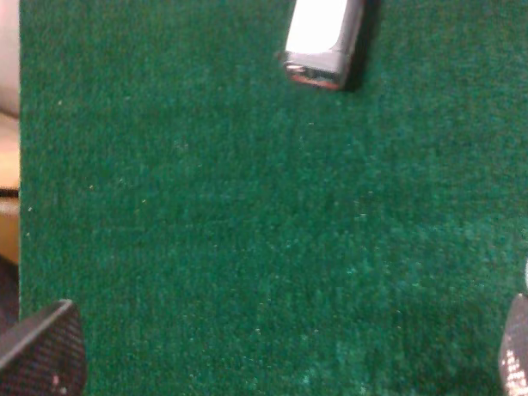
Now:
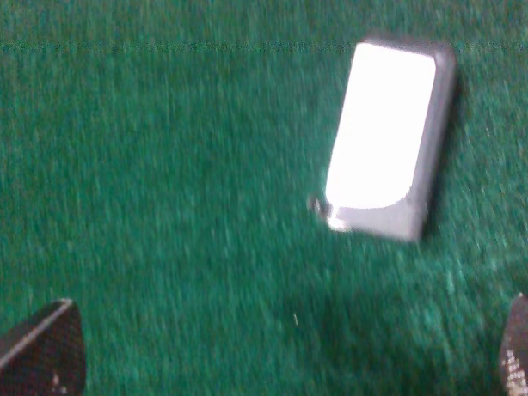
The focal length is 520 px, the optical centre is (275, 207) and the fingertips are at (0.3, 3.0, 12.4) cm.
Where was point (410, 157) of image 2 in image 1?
[339, 11]
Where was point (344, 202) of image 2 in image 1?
[297, 50]
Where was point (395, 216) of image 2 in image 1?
[329, 59]
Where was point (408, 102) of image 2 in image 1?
out of view
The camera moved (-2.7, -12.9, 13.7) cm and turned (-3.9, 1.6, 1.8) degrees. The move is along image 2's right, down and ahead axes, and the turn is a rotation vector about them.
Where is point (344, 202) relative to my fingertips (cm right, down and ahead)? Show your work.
Same point in image 1: (297, 50)
Lens distortion: small
With the camera's turn undone = (297, 50) rotated by (3.9, -1.6, -1.8) degrees = (277, 10)
Shift in y = 10 − 202 = -192 px
Pixels from centre = 10 − 207 = -197 px
Depth = (focal length × move down − pixels from centre × move ahead) / shift = (520 × (-12.9) − (-197) × 13.7) / (-192) = (-6708 − (-2698.9)) / (-192) = -4009.1 / (-192) = 20.9 cm
Right of the camera = (x − centre x) × depth / focal length = (344 − 275) × 20.9 / 520 = 2.8 cm
Down from the camera = (y − centre y) × depth / focal length = (202 − 207) × 20.9 / 520 = -0.2 cm
Offset = (right, down, depth) − fingertips = (2.8, -0.2, 20.9) − (0.3, 3.0, 12.4) = (2.5, -3.2, 8.5) cm
Would closing now pinch that exact spot? no
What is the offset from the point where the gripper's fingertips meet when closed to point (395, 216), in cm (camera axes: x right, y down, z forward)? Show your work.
Same point in image 1: (329, 59)
Lens distortion: small
With the camera's turn undone = (329, 59) rotated by (3.9, -1.6, -1.8) degrees = (310, 19)
Shift in y = 19 − 216 = -197 px
Pixels from centre = 19 − 207 = -188 px
Depth = (focal length × move down − pixels from centre × move ahead) / shift = (520 × (-12.9) − (-188) × 13.7) / (-197) = (-6708 − (-2575.6)) / (-197) = -4132.4 / (-197) = 21.0 cm
Right of the camera = (x − centre x) × depth / focal length = (395 − 275) × 21.0 / 520 = 4.8 cm
Down from the camera = (y − centre y) × depth / focal length = (216 − 207) × 21.0 / 520 = 0.4 cm
Offset = (right, down, depth) − fingertips = (4.8, 0.4, 21.0) − (0.3, 3.0, 12.4) = (4.5, -2.6, 8.6) cm
Would closing now pinch that exact spot? no
